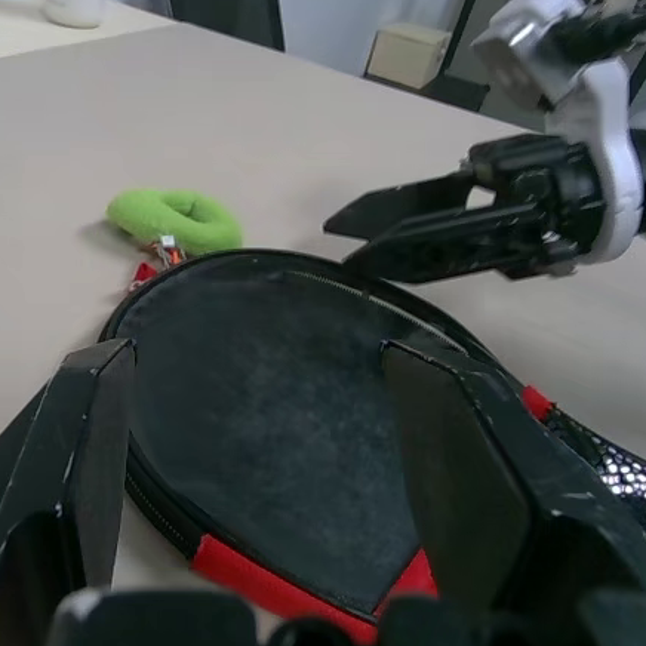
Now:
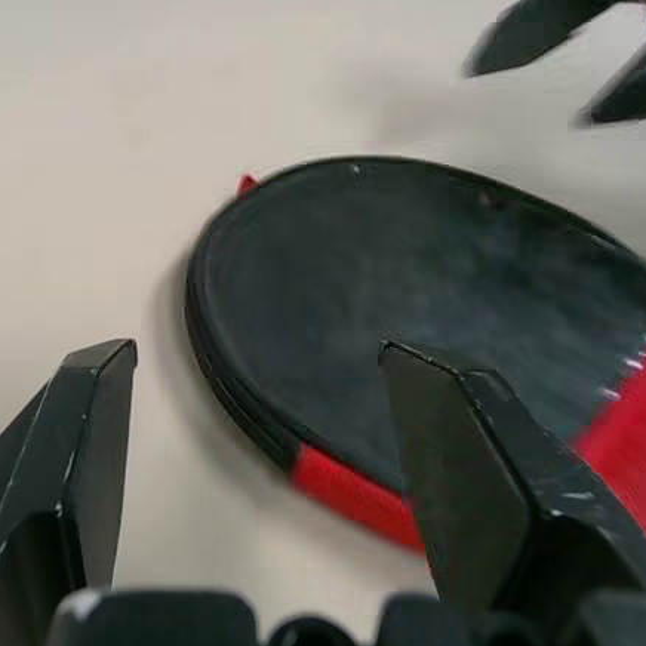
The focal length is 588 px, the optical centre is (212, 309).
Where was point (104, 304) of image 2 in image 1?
hidden
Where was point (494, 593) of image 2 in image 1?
on the gripper
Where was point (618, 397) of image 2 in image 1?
hidden
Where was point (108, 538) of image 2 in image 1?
on the gripper
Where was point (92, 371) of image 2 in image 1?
on the gripper
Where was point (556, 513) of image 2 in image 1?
on the gripper
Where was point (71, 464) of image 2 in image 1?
on the gripper
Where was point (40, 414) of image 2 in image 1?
on the gripper
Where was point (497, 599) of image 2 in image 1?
on the gripper
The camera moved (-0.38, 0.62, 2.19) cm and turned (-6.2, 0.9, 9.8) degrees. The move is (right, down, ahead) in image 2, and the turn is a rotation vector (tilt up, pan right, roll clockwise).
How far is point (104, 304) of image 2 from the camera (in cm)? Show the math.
Match in image 1: hidden, so can't triangulate
Depth by eye ≈ 22.4 cm
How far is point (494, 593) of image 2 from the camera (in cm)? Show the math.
Match in image 1: it moves with the camera, so can't triangulate
Depth by eye ≈ 6.6 cm
